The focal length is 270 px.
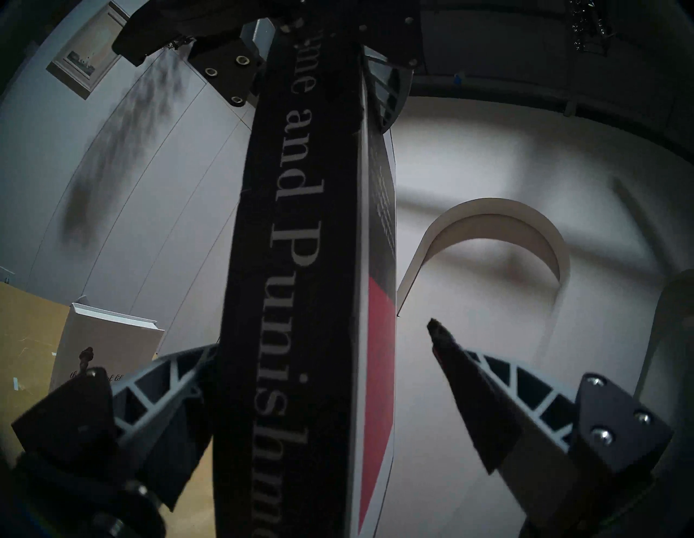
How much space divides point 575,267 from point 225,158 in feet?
8.312

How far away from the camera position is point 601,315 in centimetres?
103.8

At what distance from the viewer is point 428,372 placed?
57.65 inches

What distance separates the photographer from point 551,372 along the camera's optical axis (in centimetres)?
106.3

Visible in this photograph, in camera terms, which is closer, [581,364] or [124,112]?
[581,364]

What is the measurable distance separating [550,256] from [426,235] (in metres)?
0.728

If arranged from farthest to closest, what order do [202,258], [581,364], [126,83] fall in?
1. [202,258]
2. [126,83]
3. [581,364]

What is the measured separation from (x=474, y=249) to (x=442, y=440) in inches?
44.05

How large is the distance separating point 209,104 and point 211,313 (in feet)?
5.392

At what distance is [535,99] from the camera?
5.051 feet

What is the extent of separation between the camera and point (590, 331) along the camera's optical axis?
1.041 m

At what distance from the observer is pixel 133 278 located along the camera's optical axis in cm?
182.4

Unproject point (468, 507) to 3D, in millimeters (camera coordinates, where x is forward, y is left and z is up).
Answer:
(1011, -584, -1107)

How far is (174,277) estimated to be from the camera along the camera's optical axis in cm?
210.7

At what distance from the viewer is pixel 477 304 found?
1485 millimetres

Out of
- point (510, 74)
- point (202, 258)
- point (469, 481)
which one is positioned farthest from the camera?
point (510, 74)

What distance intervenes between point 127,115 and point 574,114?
2.931 m

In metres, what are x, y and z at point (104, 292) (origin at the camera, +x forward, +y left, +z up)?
(1.669, 1.731, -0.161)

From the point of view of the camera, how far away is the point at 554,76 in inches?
97.04

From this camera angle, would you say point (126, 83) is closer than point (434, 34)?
Yes

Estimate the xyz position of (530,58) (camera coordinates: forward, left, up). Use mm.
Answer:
(2463, -2212, 2497)

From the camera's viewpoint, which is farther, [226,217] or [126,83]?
[226,217]

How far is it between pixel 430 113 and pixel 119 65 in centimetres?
218.2
